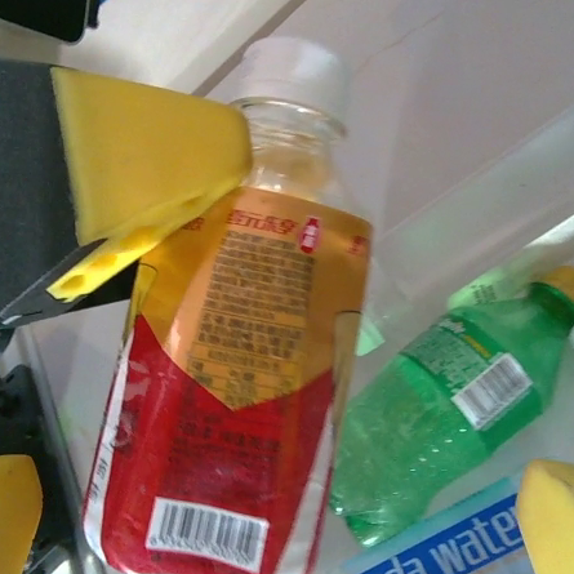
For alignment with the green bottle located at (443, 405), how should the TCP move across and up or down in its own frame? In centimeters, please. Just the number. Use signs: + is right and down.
[7, 6]
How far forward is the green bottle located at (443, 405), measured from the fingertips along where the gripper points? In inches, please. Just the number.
4
